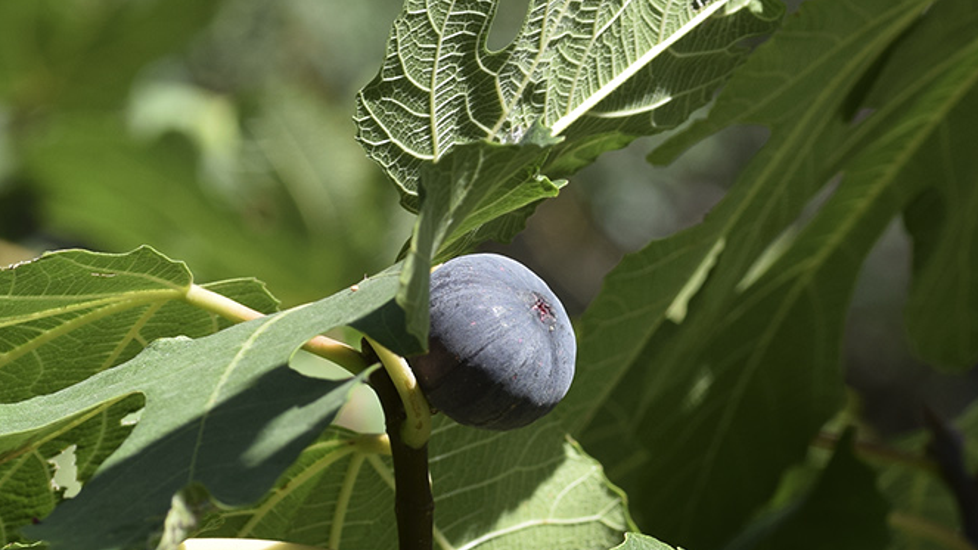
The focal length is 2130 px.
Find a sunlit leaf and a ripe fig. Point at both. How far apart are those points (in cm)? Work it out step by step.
Sunlit leaf: pixel (596, 21), depth ≈ 45.1 cm
Ripe fig: pixel (496, 344), depth ≈ 44.9 cm
Gap across the image ≈ 7.2 cm
Depth gap = 45.1 - 44.9 = 0.2 cm
Total distance = √(gap across the image² + depth gap²) = √(7.2² + 0.2²) = 7.2 cm
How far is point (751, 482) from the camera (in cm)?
66.6
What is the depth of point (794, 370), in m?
0.666
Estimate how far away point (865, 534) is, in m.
0.609
